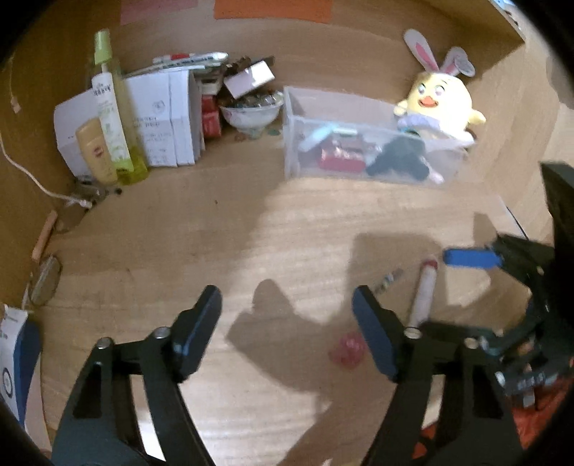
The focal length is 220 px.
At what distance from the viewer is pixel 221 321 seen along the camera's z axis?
0.469 ft

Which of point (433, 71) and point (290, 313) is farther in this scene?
point (433, 71)

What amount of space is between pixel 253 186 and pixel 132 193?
6.39 inches

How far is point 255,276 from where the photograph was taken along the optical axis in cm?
17.0

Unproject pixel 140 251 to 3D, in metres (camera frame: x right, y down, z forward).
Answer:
(-0.140, 0.019, 0.176)

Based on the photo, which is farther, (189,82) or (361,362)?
(189,82)

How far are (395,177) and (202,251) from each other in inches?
9.85

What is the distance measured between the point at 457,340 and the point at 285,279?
0.437 ft

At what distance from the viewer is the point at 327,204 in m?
0.233

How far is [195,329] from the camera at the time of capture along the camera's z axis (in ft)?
0.238

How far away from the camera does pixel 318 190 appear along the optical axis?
247mm

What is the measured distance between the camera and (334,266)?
180 mm

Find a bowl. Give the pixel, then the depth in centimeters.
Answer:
(251, 113), 29.0 centimeters

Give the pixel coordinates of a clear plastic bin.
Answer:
(369,143)

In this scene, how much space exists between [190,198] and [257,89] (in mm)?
220

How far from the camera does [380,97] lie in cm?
39.7

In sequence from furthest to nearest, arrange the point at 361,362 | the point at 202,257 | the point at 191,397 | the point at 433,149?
the point at 433,149 → the point at 202,257 → the point at 361,362 → the point at 191,397

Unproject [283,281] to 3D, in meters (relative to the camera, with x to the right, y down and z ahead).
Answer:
(-0.003, 0.038, 0.168)

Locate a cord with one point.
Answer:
[32, 175]

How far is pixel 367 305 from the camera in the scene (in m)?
0.089
